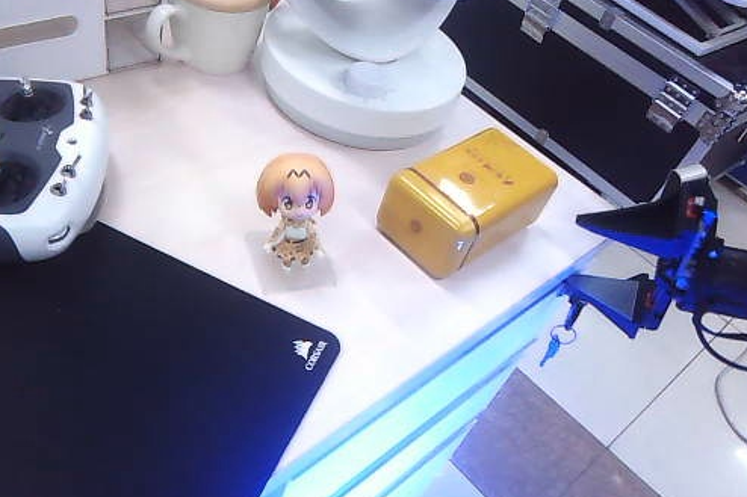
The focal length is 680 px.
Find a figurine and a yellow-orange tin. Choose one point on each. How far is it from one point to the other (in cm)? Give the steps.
Figurine: pixel (294, 186), depth ≈ 47.1 cm
Yellow-orange tin: pixel (448, 207), depth ≈ 53.4 cm
Offset in the image plane ≈ 11.8 cm
Depth offset = 53.4 − 47.1 = 6.3 cm
Total distance = √(offset in the image plane² + depth offset²) = √(11.8² + 6.3²) = 13.4 cm
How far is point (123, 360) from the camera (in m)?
0.457
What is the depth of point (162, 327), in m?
0.480
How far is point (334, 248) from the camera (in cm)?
56.8
